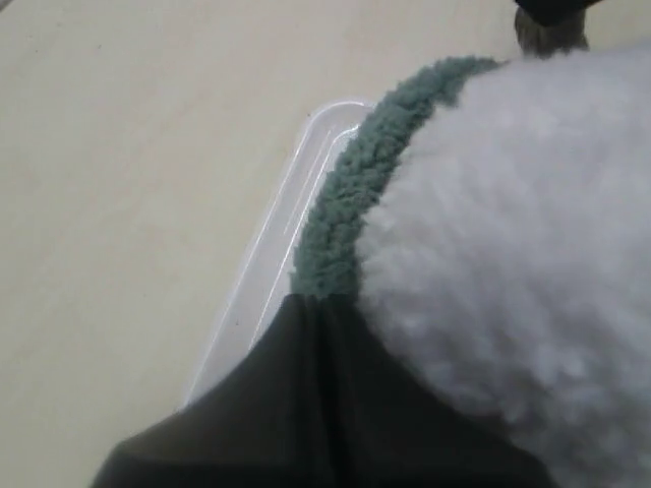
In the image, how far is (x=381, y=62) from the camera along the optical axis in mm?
312

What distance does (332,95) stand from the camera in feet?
1.00

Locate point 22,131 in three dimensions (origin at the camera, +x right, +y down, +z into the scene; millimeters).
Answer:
(-184, -55, 310)

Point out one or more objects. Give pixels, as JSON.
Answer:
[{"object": "scarf", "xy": [355, 183]}]

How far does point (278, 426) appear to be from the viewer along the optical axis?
0.205 ft

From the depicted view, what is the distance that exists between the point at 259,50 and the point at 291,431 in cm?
29.8

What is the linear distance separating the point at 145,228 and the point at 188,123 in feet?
0.23

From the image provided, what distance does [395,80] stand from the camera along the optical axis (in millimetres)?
305

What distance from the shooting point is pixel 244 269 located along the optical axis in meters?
0.26

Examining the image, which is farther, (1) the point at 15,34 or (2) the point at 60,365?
(1) the point at 15,34

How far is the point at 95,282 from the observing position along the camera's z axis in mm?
263

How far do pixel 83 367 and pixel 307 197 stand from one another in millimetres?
139

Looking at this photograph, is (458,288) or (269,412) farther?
(458,288)

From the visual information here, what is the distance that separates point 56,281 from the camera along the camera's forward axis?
265 mm

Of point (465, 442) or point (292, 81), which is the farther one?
point (292, 81)

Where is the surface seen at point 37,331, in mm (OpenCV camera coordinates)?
(-144, 56, 254)

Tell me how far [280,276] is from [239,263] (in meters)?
0.02

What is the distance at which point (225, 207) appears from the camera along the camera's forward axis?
0.28 m
